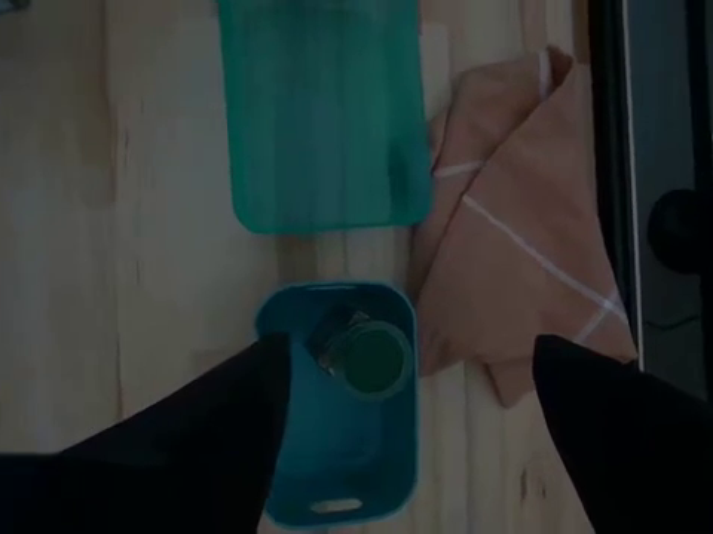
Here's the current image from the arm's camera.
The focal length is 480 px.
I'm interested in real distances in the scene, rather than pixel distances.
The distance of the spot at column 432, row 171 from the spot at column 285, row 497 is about 254 mm.
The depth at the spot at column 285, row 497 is 324 mm.
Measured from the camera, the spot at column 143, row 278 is 344 mm away.
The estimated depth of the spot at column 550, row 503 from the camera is 403 mm.
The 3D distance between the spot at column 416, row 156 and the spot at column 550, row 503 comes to 311 mm.
